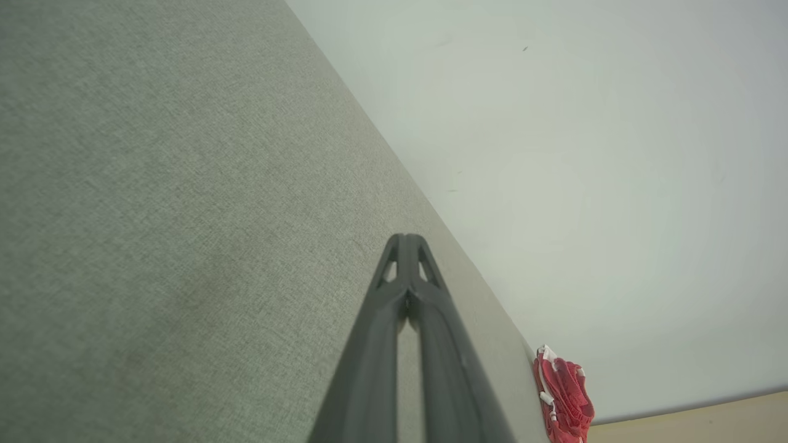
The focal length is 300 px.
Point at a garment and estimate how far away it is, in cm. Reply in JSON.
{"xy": [567, 408], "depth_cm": 54.3}
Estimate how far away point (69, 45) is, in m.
0.141
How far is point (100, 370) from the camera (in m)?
0.111
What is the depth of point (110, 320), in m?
0.119
